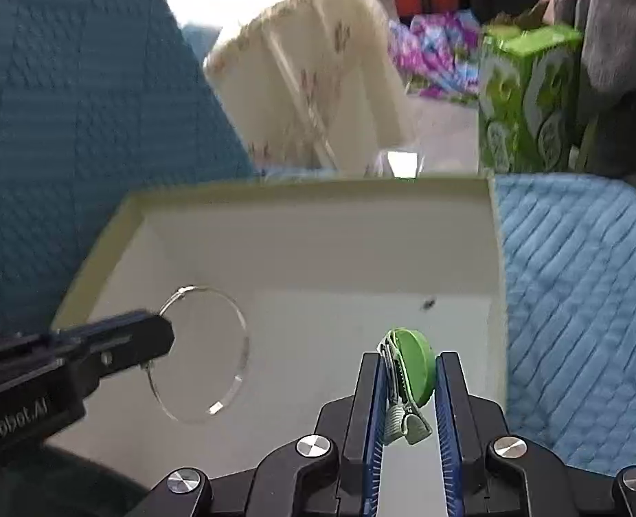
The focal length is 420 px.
The spot at (336, 66) and the spot at (268, 334): distance (millimeters)? Answer in a sentence.
The spot at (336, 66) and the spot at (268, 334) sit about 498 millimetres from each other.
In this image, which is closer: the spot at (91, 46) or the spot at (336, 66)? Answer in a sentence.
Of the spot at (336, 66) and the spot at (91, 46), the one nearer the lens is the spot at (91, 46).
Camera distance of the spot at (181, 302) (millimeters)? Answer in a sentence.
From the lens, the spot at (181, 302) is about 325 millimetres away.
How far is the spot at (337, 158) from me, looking through this camera (millimeters)? Answer in a sentence.
In camera coordinates, the spot at (337, 158) has a depth of 684 millimetres.
If you stretched a string from the spot at (181, 302) straight to the spot at (91, 46), how long would it be (millimeters)? Answer in a sentence.
Measured in 3D, the distance from the spot at (181, 302) to the spot at (91, 46) is 208 millimetres.
how far is the spot at (117, 276) from the spot at (91, 87) in real life
Report lengths in millimeters. Answer in a sentence.
Going straight from the spot at (91, 87) to the spot at (117, 276) covers 134 millimetres.
How far back from the lens is the spot at (268, 334) (millimeters)? Answer in a sentence.
The estimated depth of the spot at (268, 334) from the camera is 300 millimetres.
Distance of the spot at (117, 276) from the lens (millimeters)? Use a full sentence.
The distance between the camera and the spot at (117, 276) comes out to 264 millimetres.
